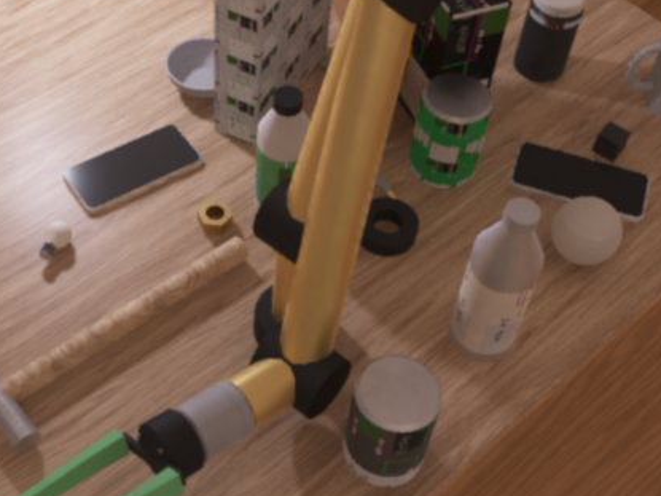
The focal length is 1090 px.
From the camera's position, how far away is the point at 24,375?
98.6 centimetres

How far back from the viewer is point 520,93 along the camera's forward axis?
1306mm

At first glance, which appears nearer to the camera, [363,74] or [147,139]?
[363,74]

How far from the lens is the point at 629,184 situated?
1.218 meters

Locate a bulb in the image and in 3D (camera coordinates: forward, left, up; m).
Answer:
(54, 238), at (1.089, 0.279, 0.010)

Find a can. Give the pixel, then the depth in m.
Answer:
(391, 420), 0.895 m

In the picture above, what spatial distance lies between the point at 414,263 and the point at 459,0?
0.893 feet

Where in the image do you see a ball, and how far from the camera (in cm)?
(586,230), 110.1 cm

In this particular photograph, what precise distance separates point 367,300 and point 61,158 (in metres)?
0.376

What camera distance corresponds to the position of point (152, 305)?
1049mm

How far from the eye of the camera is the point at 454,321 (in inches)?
41.66

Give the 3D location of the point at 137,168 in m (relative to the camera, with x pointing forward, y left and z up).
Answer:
(1.174, 0.210, 0.087)

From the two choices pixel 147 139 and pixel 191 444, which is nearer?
pixel 191 444

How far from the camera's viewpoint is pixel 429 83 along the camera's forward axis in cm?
114.4

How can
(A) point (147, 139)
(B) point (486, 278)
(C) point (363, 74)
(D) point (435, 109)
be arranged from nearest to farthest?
(C) point (363, 74) < (B) point (486, 278) < (D) point (435, 109) < (A) point (147, 139)

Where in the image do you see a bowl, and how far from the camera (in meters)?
(191, 66), 1.282 meters

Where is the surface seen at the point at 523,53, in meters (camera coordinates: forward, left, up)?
(1.296, -0.227, 0.230)

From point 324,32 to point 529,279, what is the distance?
458 mm

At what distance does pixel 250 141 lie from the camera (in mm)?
1214

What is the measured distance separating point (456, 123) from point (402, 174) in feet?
0.376

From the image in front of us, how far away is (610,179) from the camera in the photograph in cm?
122.0
